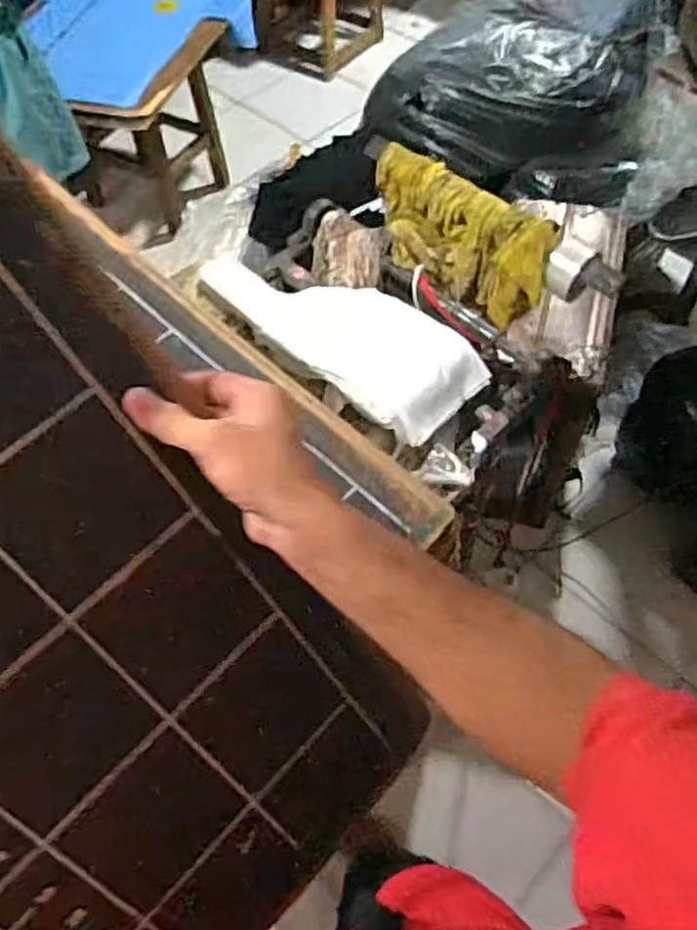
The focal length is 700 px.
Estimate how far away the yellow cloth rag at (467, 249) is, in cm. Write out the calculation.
Endpoints: (375, 186), (544, 275)
True span ≈ 30.7 cm
Span in pixels = √((544 - 375)² + (275 - 186)²) = 191 px
Depth = focal length × true span / span in pixels = 700 × 30.7 / 191 = 112.5 cm
